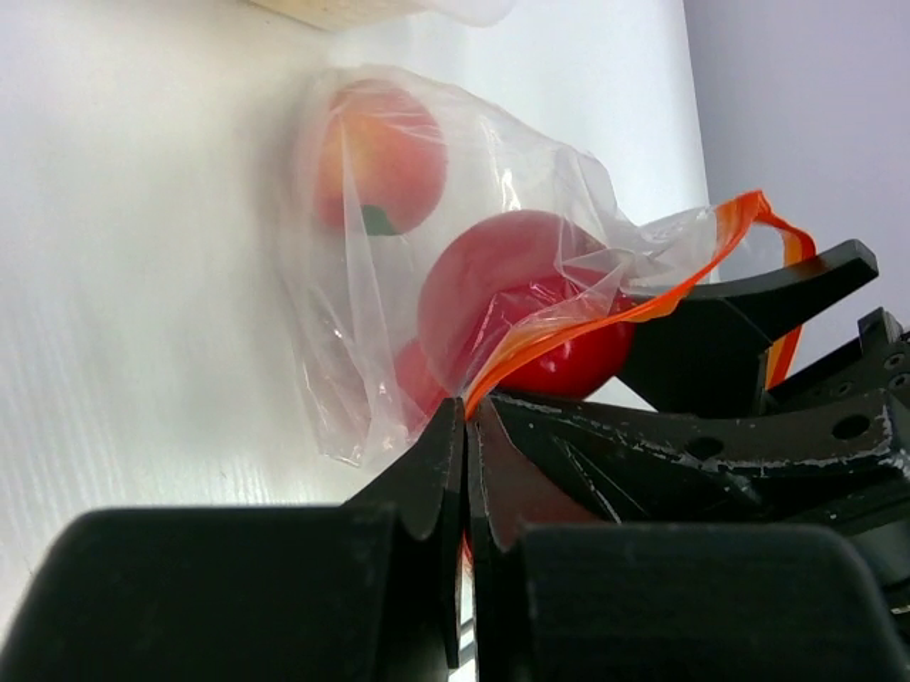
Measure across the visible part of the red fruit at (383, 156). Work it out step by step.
True span ≈ 9.4 cm
Opposite edges: (373, 234), (393, 84)
Span in the image = sqrt((393 - 373)^2 + (234 - 84)^2) = 151 px
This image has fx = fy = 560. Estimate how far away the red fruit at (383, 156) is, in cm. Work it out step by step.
Depth = focal length * true span / span in the image = 560 * 9.4 / 151 = 34.9 cm
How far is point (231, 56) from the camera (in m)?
0.270
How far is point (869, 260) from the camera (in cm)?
19.3
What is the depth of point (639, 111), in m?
0.527
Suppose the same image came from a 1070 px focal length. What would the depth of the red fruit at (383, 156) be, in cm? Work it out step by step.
Depth = focal length * true span / span in the image = 1070 * 9.4 / 151 = 66.6 cm
